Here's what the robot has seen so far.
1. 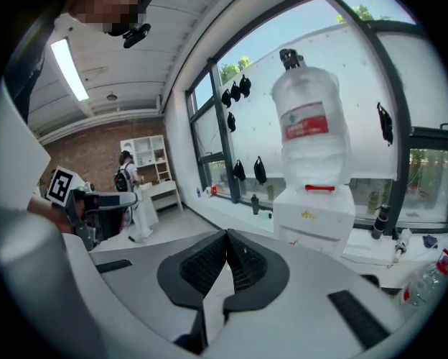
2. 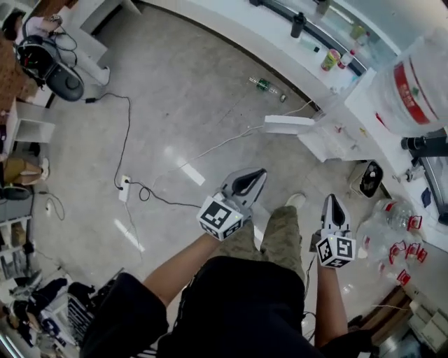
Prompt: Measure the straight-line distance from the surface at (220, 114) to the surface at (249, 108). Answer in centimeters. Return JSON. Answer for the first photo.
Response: {"result_cm": 41.5}

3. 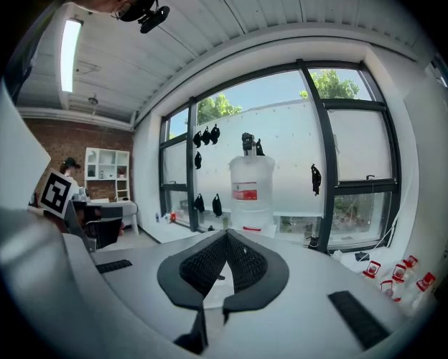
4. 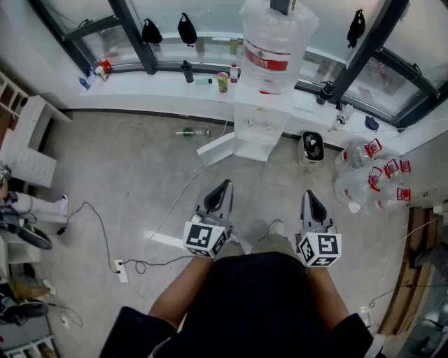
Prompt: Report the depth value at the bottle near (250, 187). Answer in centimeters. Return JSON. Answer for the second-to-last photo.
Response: {"result_cm": 57.4}

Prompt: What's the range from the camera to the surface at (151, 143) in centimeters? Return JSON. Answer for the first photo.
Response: {"result_cm": 223.7}

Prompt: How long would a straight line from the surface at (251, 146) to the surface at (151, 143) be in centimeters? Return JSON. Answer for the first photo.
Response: {"result_cm": 235.3}

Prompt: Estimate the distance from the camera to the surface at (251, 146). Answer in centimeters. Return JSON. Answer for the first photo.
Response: {"result_cm": 116.7}

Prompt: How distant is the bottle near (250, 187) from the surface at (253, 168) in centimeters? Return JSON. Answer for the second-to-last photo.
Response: {"result_cm": 10.3}

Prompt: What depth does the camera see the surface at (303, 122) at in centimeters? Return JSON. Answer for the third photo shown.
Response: {"result_cm": 87.3}

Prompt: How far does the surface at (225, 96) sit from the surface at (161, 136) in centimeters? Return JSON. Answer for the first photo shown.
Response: {"result_cm": 197.6}

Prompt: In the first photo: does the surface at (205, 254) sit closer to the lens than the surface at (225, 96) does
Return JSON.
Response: {"result": true}

